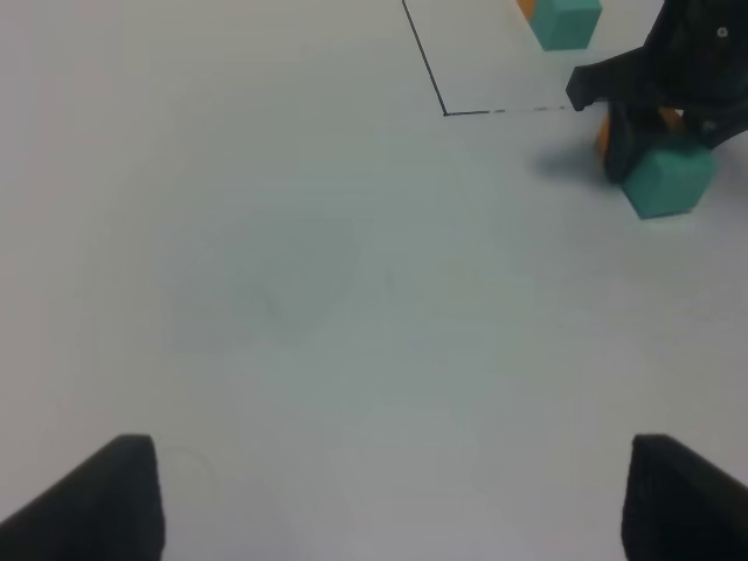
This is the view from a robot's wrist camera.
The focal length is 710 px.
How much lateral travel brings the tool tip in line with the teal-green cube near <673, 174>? 186mm right.
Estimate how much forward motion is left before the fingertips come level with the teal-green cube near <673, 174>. 344mm.
